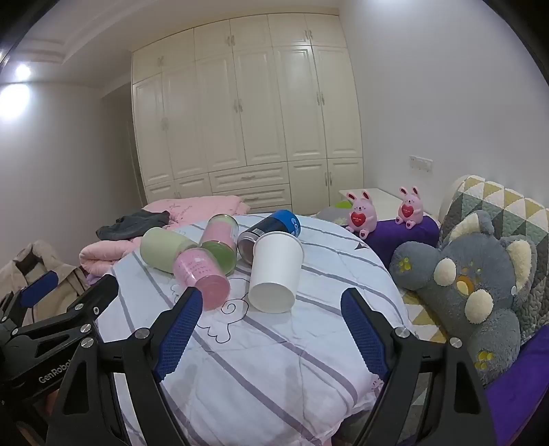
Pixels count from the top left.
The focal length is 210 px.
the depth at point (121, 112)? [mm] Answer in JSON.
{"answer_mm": 2492}
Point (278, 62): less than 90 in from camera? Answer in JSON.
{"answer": true}
